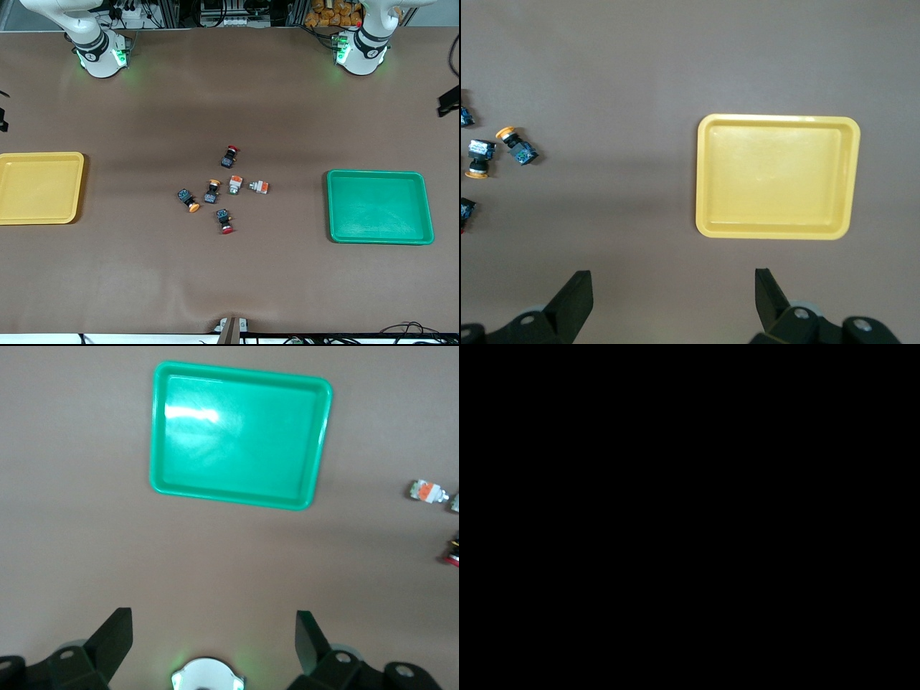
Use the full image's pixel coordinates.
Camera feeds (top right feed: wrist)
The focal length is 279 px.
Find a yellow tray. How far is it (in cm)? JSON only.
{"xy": [777, 175], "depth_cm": 60.7}
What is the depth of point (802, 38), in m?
0.560
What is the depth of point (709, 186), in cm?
61.2
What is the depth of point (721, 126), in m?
0.591
